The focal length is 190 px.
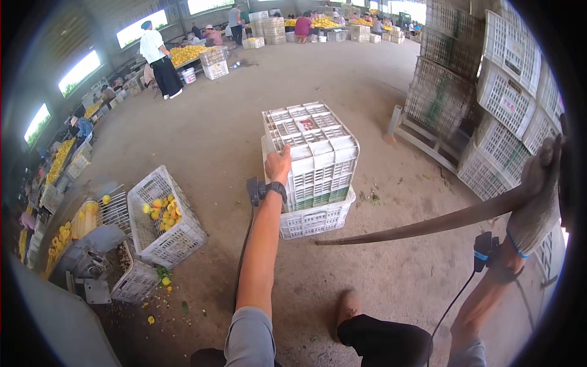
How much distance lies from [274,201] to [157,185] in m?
1.053

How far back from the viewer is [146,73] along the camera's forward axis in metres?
2.265

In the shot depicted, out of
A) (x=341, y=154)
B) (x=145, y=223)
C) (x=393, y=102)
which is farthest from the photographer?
(x=393, y=102)

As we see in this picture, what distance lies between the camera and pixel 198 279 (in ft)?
2.737

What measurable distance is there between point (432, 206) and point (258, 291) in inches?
46.13

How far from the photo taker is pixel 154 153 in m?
1.513

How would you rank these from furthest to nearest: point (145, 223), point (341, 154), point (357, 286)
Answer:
1. point (145, 223)
2. point (357, 286)
3. point (341, 154)

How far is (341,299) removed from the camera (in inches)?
27.61

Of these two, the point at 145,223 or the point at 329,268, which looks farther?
the point at 145,223

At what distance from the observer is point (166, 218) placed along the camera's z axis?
1026mm

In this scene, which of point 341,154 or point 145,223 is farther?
point 145,223

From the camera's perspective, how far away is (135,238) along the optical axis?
0.691 meters

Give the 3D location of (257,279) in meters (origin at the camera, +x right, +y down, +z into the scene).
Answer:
(-0.050, 0.161, 0.290)

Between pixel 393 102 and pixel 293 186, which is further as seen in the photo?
pixel 393 102

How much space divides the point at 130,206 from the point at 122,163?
122.5 centimetres

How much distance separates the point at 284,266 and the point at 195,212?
2.159 feet

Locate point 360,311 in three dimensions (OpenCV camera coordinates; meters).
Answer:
(0.328, 0.562, 0.650)

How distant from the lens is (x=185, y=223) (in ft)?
2.550

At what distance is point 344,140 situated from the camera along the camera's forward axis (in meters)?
0.588

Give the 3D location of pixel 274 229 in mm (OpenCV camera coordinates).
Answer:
(-25, 91, 385)

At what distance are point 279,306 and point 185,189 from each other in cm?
97.5

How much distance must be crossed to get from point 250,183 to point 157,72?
311.2cm

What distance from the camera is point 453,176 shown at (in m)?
0.991
